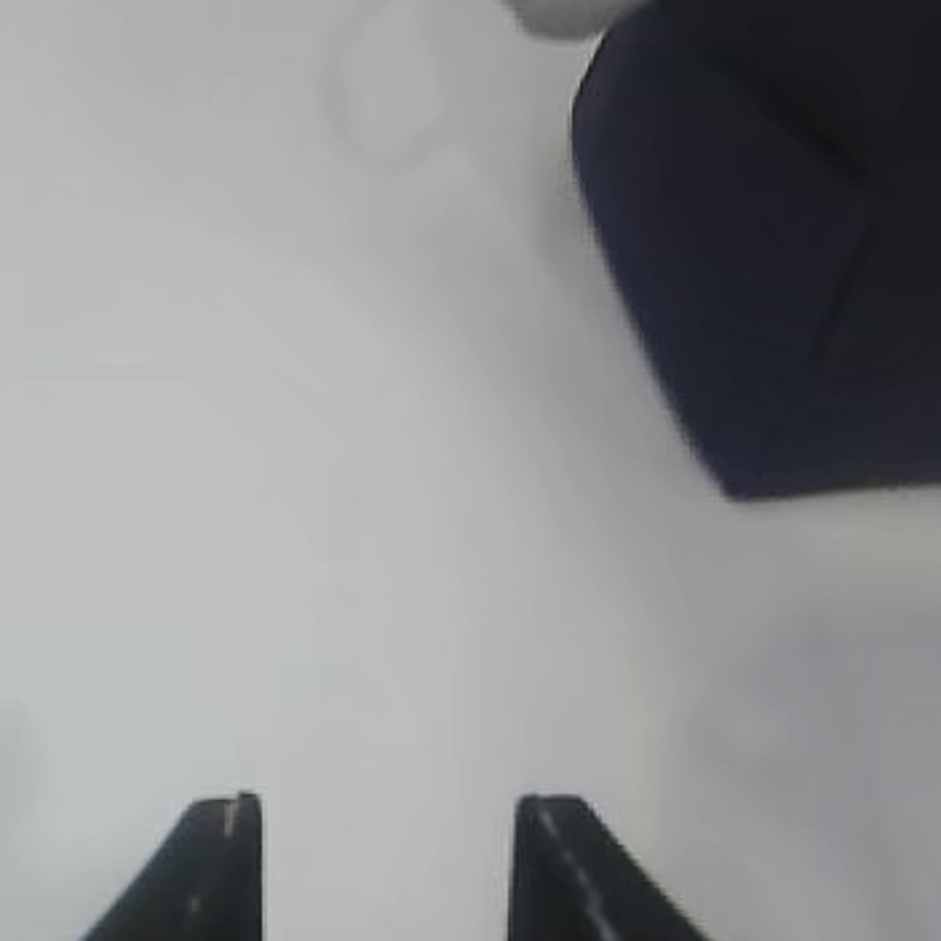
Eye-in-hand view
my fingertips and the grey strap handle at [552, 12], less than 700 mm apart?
yes

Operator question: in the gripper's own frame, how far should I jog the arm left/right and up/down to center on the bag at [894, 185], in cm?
The alignment correction needed for the bag at [894, 185] in the end effector's frame is 14.3 cm right and 3.4 cm up.

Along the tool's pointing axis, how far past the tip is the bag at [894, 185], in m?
The axial distance from the jaws to the bag at [894, 185] is 0.279 m.

